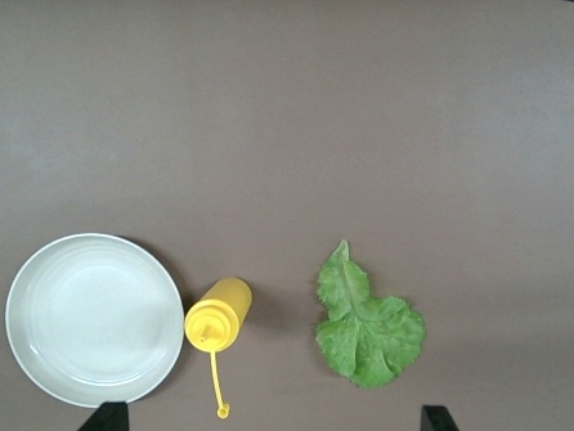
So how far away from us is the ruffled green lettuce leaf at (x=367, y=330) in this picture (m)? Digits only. 0.559
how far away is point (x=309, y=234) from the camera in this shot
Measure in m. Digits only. 0.573
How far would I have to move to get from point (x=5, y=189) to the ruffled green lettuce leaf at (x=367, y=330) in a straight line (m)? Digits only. 0.444
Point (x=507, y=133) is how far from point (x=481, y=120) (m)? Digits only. 0.033
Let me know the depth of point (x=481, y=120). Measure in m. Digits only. 0.559
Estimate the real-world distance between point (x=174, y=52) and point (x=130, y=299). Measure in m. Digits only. 0.284
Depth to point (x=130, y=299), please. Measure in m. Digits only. 0.578
